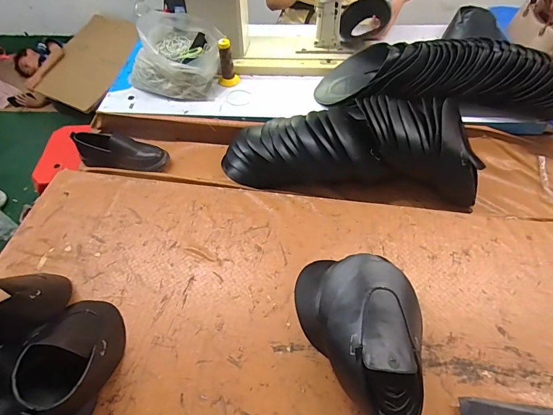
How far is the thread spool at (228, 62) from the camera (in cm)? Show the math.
Opposite edges: (228, 38), (229, 87)
Physical size ≈ 13.6 cm
Size in pixels = √((229 - 228)² + (87 - 38)²) = 49 px
Focal length ≈ 360 px
Distance from the camera = focal length × physical size / size in pixels = 360 × 13.6 / 49 = 99.9 cm
